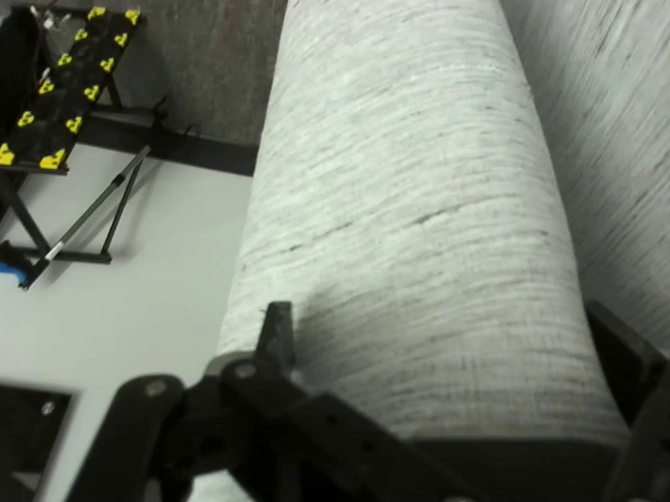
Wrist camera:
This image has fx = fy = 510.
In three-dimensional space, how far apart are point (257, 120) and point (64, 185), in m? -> Around 0.656m.
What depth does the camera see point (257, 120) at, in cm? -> Around 179.6cm.
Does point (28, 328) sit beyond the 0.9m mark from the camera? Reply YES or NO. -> YES.
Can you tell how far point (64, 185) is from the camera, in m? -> Around 1.567m.
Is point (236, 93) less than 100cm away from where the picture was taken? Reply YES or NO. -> NO.
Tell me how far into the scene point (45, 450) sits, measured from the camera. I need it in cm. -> Around 125.6cm.
